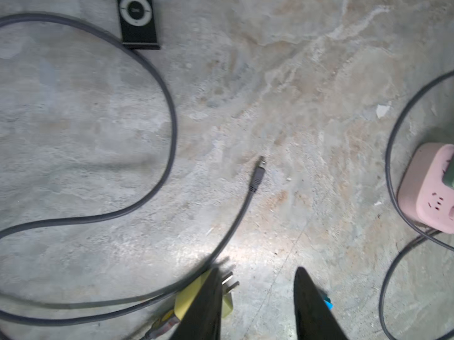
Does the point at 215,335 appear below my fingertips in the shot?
yes

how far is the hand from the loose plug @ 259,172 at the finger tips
approximately 13.6 cm

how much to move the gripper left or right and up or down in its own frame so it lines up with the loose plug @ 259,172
right by 0.2 cm and down by 3.0 cm

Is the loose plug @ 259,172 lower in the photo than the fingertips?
no

